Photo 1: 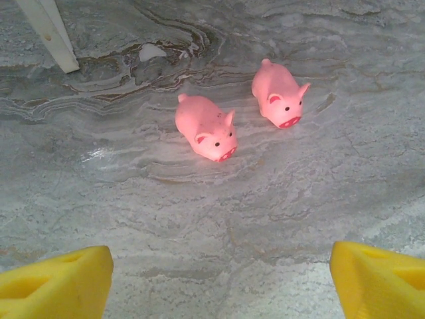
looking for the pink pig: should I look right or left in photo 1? right
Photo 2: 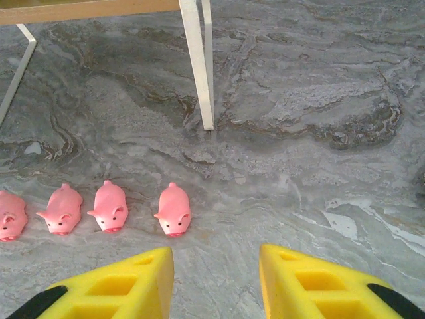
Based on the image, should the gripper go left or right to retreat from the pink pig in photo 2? right
